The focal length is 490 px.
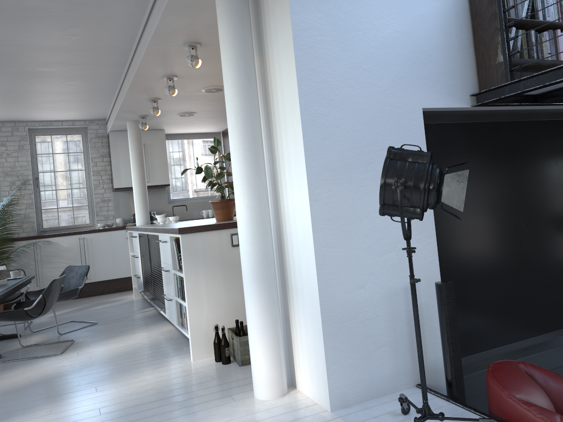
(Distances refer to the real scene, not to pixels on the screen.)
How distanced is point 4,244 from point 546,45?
8049 mm

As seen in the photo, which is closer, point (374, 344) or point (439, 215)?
point (374, 344)

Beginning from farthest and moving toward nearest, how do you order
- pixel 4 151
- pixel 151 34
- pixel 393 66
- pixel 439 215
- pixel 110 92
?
pixel 4 151
pixel 110 92
pixel 151 34
pixel 439 215
pixel 393 66

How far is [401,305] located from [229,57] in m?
2.06

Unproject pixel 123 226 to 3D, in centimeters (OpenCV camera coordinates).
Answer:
(-291, 65, 900)

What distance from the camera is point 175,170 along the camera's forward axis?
10135mm

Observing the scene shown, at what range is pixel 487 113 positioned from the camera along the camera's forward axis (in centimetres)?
388

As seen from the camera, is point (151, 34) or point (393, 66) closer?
point (393, 66)

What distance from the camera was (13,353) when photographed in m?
5.29

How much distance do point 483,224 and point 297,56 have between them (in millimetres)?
1969

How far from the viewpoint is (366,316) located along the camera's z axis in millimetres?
3176

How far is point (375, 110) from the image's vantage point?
331cm

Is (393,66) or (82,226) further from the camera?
(82,226)

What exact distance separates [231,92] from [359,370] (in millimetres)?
2044

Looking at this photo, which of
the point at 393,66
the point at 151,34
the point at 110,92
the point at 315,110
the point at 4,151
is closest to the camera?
the point at 315,110

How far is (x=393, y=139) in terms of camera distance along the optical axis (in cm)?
335

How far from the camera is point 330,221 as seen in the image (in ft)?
10.2

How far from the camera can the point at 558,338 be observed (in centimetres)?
404

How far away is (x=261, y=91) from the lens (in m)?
3.62

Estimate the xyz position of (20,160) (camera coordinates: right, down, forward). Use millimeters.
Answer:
(-4761, -562, 8892)

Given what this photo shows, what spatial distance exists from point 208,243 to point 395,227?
1.87 m

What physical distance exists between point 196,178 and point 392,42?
7.41 meters

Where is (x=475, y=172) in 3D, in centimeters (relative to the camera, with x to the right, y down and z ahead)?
(151, -15, 379)
